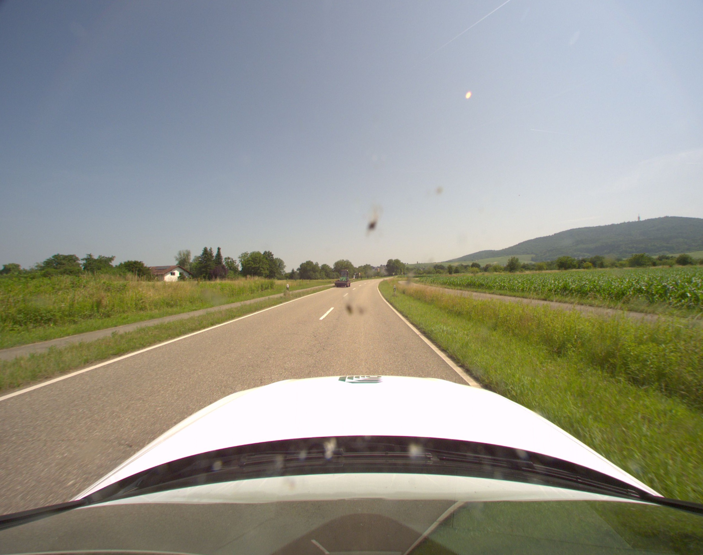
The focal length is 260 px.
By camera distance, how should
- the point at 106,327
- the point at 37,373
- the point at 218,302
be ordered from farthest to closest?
1. the point at 218,302
2. the point at 106,327
3. the point at 37,373

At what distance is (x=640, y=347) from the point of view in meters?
3.76

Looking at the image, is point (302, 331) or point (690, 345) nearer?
point (690, 345)

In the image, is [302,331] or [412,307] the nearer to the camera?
[302,331]

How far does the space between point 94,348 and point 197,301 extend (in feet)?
44.2

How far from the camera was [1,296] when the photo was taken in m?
8.46

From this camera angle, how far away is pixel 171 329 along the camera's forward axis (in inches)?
293

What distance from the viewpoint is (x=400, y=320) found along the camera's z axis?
31.5 feet

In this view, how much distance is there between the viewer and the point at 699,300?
8848 millimetres

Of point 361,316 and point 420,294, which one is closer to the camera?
point 361,316

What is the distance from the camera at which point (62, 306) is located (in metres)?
9.71

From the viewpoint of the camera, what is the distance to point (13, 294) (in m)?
8.83

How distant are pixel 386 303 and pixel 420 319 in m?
7.94

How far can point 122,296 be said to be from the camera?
12496 mm

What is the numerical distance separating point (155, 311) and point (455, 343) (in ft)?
46.6

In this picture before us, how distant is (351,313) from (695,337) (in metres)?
9.50

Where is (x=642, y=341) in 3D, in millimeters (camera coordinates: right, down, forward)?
(4260, 959, 3922)

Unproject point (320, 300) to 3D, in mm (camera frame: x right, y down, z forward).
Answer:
(-2375, 1639, 17506)

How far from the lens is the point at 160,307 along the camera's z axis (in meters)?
14.3

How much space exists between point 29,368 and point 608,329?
907 cm

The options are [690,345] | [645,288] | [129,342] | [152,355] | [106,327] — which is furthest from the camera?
[645,288]

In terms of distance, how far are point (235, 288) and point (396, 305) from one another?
618 inches

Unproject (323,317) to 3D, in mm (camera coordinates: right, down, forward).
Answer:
(-1316, 1623, 10368)
